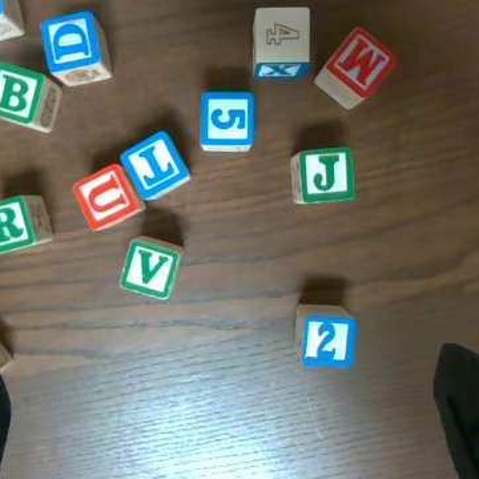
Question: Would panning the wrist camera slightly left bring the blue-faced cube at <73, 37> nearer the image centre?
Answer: yes

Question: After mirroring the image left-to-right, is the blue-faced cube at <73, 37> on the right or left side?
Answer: right

